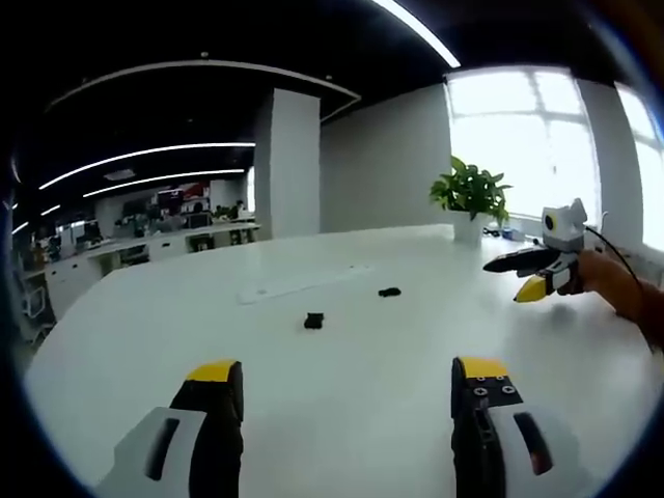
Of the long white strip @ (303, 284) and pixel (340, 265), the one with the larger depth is pixel (340, 265).
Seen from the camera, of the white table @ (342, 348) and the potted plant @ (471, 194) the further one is the potted plant.
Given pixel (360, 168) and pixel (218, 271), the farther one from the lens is pixel (360, 168).
